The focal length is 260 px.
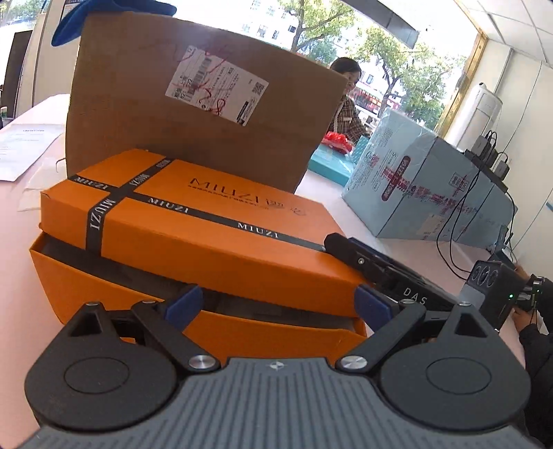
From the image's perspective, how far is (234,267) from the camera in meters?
0.17

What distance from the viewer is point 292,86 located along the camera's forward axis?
0.36 metres

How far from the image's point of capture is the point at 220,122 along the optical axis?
35.5 cm

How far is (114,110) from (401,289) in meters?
0.39

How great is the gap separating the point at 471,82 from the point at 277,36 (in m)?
2.72

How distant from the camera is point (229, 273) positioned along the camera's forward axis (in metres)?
0.17

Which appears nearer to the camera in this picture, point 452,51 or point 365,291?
point 365,291

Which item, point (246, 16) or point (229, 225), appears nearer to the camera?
point (229, 225)

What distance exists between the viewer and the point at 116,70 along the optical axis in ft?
0.79

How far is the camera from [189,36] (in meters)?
0.26

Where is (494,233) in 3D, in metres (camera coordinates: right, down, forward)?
(1.067, 0.044, 0.937)

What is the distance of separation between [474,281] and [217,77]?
39.6 cm

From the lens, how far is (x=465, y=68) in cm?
206.2

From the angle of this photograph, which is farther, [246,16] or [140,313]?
[246,16]

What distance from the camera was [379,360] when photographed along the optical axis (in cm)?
6.0

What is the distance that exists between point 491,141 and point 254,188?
0.80 meters

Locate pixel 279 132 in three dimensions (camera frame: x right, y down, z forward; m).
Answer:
(0.003, -0.151, 0.404)
